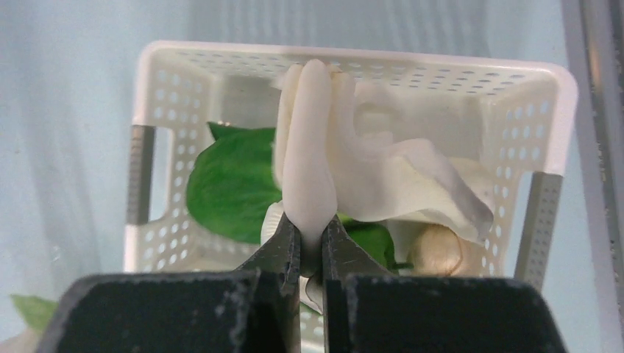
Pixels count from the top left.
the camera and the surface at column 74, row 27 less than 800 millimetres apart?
yes
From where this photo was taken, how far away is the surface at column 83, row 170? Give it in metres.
~0.356 metres
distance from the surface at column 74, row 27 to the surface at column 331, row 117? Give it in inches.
~15.0 inches
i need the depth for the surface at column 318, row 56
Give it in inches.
~8.4 inches
